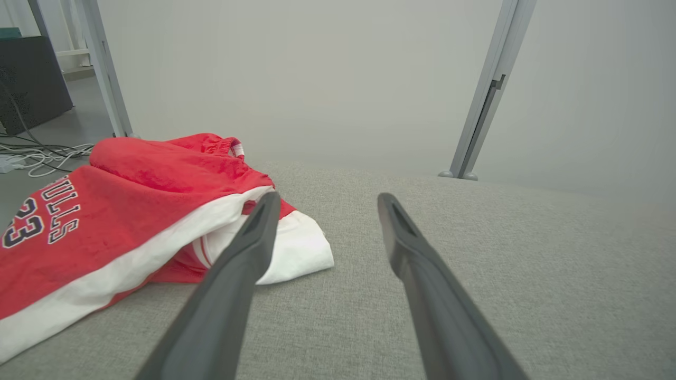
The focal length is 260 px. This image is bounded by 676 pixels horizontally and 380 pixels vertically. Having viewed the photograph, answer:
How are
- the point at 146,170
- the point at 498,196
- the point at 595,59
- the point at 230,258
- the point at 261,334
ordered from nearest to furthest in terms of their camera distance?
the point at 230,258
the point at 261,334
the point at 146,170
the point at 498,196
the point at 595,59

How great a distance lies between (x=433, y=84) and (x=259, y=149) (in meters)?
0.50

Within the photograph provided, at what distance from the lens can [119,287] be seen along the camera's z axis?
18.4 centimetres

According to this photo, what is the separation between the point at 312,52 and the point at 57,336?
621mm

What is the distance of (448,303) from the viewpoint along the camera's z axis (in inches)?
2.39

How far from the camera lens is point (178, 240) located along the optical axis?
176 millimetres

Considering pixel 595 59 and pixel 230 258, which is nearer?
pixel 230 258

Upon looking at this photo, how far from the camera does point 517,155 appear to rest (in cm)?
67.0

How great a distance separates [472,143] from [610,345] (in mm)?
561

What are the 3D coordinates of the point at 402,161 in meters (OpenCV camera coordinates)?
(0.181, -0.059, 0.714)

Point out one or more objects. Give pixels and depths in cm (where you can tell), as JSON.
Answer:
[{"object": "garment", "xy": [116, 211], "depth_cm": 19.4}, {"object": "dark cabinet", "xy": [32, 78]}]

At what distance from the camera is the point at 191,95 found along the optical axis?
0.70 metres

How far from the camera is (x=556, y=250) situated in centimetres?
27.1

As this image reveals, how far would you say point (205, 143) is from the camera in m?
0.36

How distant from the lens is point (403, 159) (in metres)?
0.71

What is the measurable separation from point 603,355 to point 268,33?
73.3 centimetres

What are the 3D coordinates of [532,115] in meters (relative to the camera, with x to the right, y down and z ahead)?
(0.474, -0.165, 0.615)

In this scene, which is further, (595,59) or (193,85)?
(193,85)
